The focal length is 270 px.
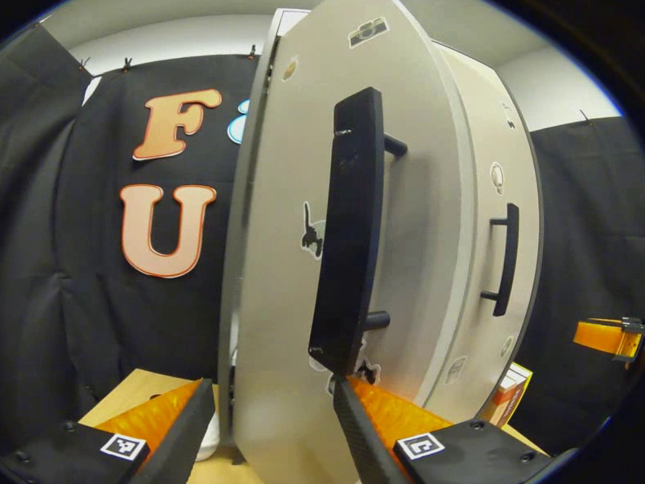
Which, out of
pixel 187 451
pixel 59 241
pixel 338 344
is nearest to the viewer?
pixel 187 451

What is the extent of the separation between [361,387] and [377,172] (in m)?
0.119

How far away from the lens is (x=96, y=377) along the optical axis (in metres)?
0.552

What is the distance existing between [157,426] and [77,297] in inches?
35.62

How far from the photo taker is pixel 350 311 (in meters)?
0.116

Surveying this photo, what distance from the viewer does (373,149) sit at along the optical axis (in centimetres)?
11.1

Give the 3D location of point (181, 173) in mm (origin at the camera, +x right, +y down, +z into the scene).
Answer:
(-400, -239, 659)

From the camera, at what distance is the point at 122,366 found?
2.060 feet

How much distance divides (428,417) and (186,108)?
0.945 m

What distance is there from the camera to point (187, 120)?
659mm

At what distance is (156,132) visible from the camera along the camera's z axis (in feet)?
2.104

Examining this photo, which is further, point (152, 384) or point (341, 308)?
point (152, 384)

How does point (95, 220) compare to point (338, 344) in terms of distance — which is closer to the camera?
point (338, 344)

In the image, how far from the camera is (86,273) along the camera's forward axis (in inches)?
23.06

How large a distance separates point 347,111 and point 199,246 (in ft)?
2.168

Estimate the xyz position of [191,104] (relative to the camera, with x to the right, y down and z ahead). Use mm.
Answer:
(-394, -527, 661)

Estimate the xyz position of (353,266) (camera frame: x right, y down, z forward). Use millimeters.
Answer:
(14, 12, 118)

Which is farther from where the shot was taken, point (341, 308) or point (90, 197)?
point (90, 197)

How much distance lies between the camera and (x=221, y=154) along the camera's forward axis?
0.679 metres

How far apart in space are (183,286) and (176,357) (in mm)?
287

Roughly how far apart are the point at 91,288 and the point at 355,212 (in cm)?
91.2

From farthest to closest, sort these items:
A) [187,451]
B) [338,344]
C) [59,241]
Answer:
[59,241] → [338,344] → [187,451]

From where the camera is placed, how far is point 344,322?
0.386 ft
